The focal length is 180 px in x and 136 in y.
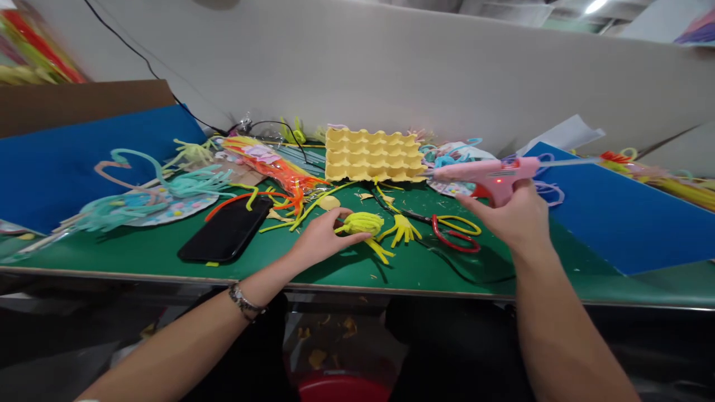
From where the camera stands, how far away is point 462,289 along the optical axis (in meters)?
0.255

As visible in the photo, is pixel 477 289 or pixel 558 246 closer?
pixel 477 289

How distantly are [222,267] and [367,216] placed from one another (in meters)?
0.227

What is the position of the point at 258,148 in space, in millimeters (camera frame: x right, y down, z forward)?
(-228, -166, 432)

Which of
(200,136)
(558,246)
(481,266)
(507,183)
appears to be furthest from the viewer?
(200,136)

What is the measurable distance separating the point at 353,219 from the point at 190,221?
284 mm

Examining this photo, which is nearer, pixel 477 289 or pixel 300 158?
pixel 477 289

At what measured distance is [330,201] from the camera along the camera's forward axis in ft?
1.175

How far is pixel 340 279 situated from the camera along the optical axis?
0.252m

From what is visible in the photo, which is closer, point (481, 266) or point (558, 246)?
point (481, 266)

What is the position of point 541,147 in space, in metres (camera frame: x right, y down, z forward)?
(0.516, -0.188, 0.481)

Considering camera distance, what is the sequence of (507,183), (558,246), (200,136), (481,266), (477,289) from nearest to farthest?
(507,183)
(477,289)
(481,266)
(558,246)
(200,136)

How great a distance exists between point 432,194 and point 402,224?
18.3 centimetres

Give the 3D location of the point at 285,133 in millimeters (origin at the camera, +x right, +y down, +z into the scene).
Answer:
(-217, -291, 581)

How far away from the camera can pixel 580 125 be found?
15.88 inches

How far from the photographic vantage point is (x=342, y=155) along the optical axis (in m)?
0.448

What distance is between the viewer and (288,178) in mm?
361

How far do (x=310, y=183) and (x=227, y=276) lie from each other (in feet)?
0.825

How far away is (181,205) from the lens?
1.081 feet

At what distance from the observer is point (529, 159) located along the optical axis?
19.7 centimetres

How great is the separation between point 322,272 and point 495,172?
0.938ft

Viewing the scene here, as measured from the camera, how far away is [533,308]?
19.5cm

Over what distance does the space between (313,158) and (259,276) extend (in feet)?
1.445
